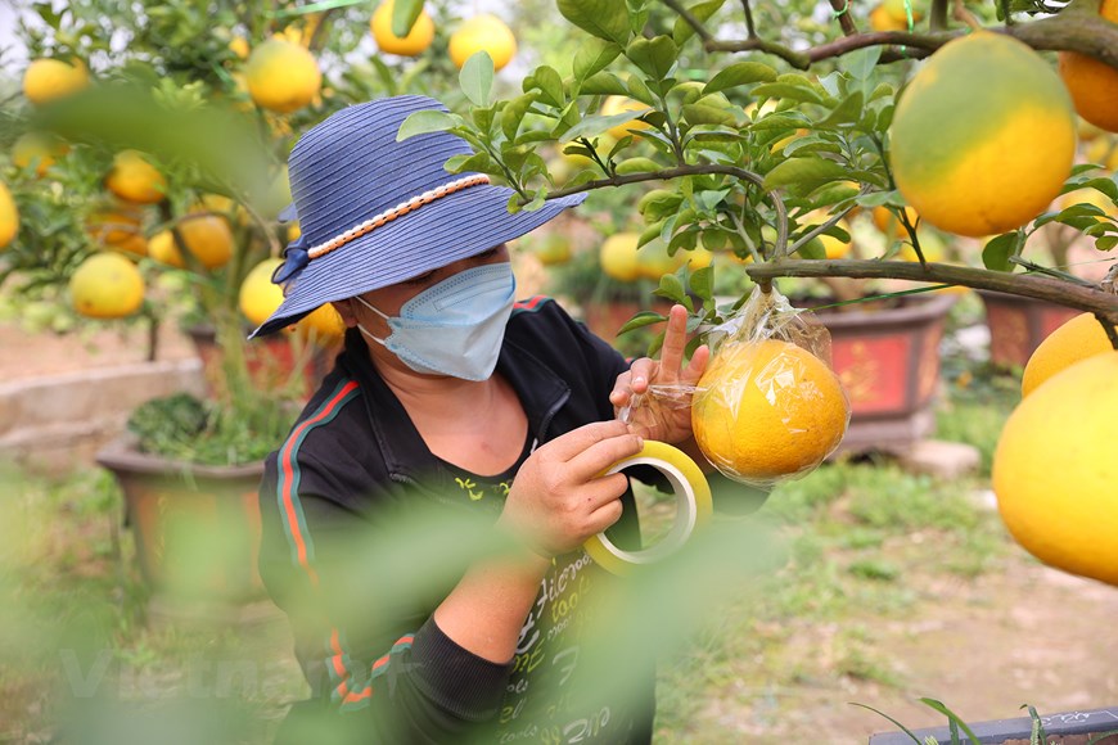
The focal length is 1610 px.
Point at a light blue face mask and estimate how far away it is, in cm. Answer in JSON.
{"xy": [454, 324], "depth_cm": 176.0}
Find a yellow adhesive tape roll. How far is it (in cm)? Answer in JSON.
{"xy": [685, 508], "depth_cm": 137.3}
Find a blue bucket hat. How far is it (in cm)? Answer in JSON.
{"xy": [386, 208], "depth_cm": 170.8}
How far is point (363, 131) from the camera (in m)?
1.704
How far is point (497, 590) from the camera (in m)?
1.552
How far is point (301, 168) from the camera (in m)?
1.734
